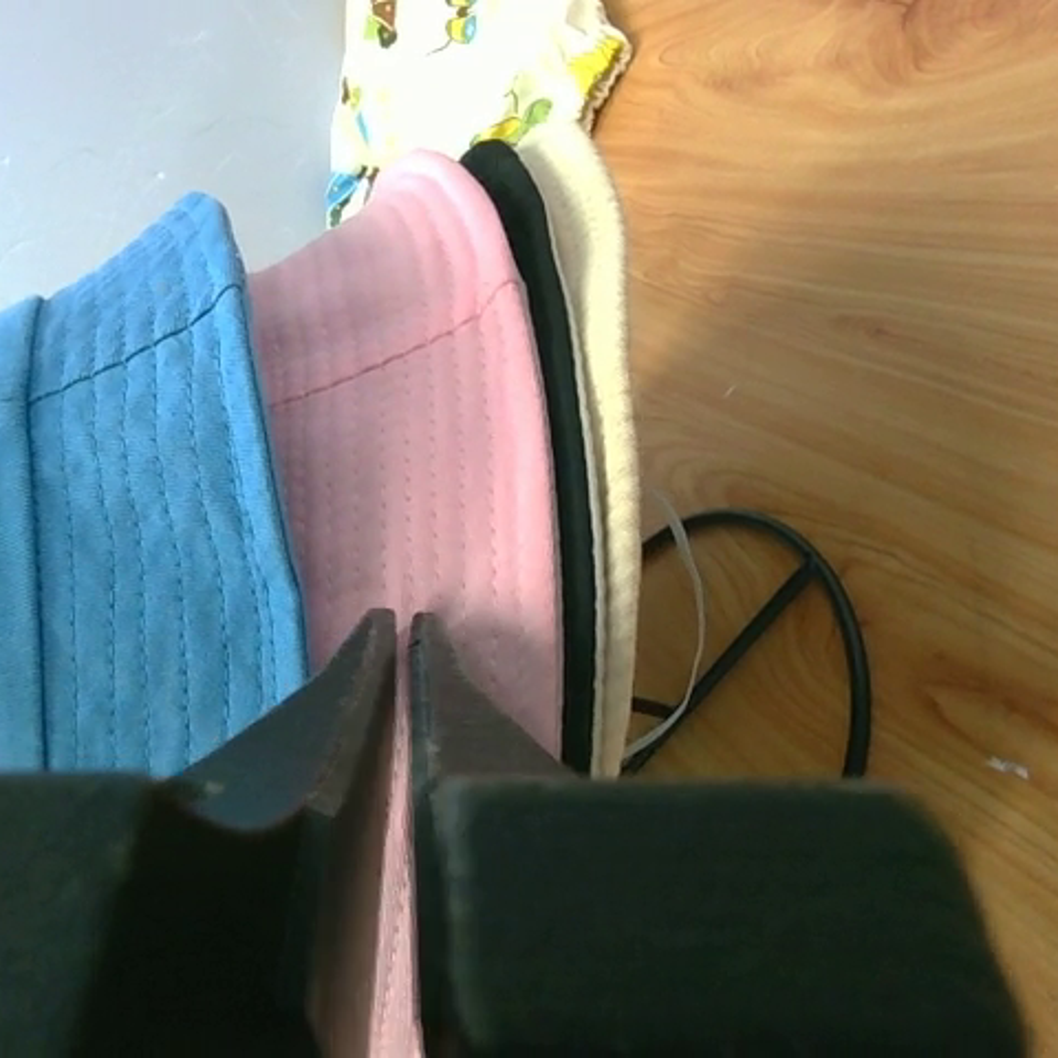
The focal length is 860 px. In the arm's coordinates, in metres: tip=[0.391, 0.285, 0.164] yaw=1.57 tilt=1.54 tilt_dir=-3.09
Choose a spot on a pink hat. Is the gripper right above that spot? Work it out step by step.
Pink hat: at (400, 373)
Going straight down, the gripper lands at: (403, 635)
Error right in the picture ≈ 0.013 m
Error up in the picture ≈ 0.049 m
Picture right, in the arm's axes = (cos(yaw), sin(yaw)) = (cos(1.57), sin(1.57)) = (0.001, 1.000)
Picture up, in the arm's axes = (-sin(yaw), cos(yaw)) = (-1.000, 0.001)
Move = error right × picture right + error up × picture up = 0.013 × (0.001, 1.000) + 0.049 × (-1.000, 0.001) = (-0.049, 0.013) m
Target = tip + move = (0.391, 0.285) + (-0.049, 0.013) = (0.342, 0.298) m
Distance to move = √((-0.049)² + 0.013²) = 0.051 m
Lined up (within 0.02 m)? 0.051 ≥ 0.02, so no
